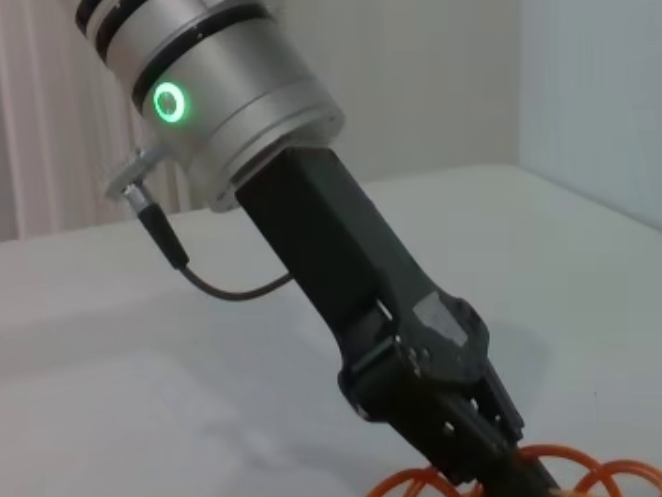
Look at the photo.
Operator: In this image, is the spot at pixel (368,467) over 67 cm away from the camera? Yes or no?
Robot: no
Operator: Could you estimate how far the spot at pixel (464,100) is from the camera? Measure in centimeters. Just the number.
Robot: 118
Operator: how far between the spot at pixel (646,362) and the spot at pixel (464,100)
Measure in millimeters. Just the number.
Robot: 675
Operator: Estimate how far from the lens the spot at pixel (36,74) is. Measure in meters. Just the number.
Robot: 1.62
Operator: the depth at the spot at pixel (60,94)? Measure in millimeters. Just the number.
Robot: 1642
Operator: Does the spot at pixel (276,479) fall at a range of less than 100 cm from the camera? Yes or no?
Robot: yes
